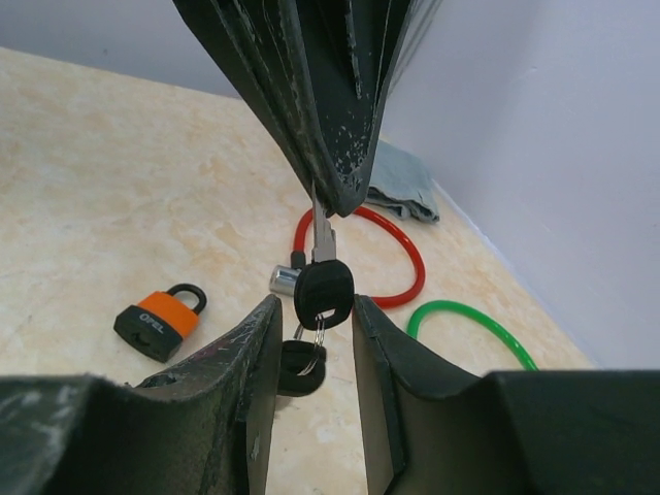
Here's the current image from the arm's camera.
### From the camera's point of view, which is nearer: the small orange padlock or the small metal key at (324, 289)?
the small metal key

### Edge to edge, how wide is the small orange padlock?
~1.6 inches

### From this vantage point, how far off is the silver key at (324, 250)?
~5.2 inches

